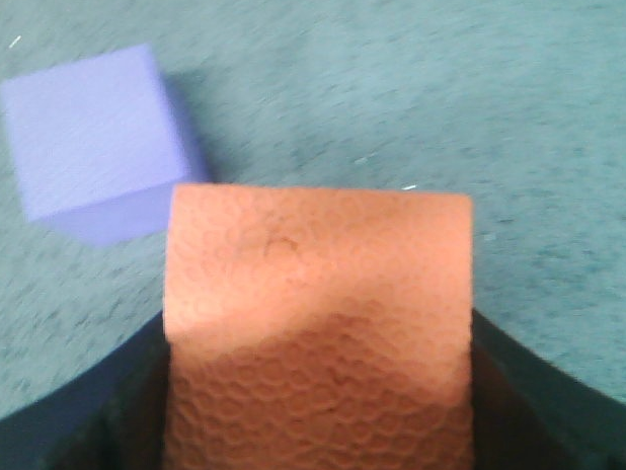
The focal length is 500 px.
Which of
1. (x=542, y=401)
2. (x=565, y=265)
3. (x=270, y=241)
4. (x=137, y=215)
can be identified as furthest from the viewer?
(x=565, y=265)

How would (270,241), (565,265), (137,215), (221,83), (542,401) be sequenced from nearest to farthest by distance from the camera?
(542,401), (270,241), (137,215), (565,265), (221,83)

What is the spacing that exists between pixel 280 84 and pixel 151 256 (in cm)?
10.8

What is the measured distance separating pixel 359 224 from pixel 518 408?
3.9cm

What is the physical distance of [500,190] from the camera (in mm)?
243

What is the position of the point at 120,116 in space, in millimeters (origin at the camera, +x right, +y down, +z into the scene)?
(-72, -44, 187)

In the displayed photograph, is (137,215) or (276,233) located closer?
(276,233)

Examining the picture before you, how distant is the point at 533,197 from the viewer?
9.53 inches

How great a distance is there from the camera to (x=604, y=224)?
23.9cm

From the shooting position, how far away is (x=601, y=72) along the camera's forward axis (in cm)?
25.5

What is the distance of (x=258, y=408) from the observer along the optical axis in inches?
3.33

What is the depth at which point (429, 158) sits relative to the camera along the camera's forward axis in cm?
24.7

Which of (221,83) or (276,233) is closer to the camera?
(276,233)

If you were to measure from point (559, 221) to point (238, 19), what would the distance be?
19.3 cm

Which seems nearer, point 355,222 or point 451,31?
point 355,222

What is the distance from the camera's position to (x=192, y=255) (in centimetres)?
9.1

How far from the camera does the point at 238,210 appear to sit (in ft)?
0.304

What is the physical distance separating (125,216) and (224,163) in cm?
6.1

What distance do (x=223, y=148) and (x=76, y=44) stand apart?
98mm

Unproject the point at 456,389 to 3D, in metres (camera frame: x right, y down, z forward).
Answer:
(0.021, 0.023, 0.075)

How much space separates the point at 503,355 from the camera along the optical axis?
8.6 cm

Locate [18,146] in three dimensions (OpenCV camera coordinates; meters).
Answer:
(-0.108, -0.033, 0.184)
